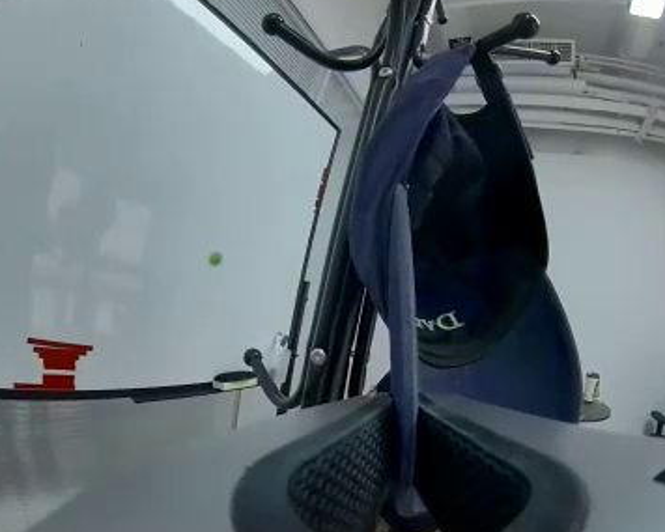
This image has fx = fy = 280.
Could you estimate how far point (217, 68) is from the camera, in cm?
Approx. 58.3 cm.
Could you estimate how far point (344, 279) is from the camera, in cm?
Approx. 20.3 cm.
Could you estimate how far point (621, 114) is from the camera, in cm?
Approx. 118.1 cm.
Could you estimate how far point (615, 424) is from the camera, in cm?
Approx. 113.2 cm.
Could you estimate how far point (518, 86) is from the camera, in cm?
Approx. 152.1 cm.
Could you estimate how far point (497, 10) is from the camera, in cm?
Approx. 139.0 cm.
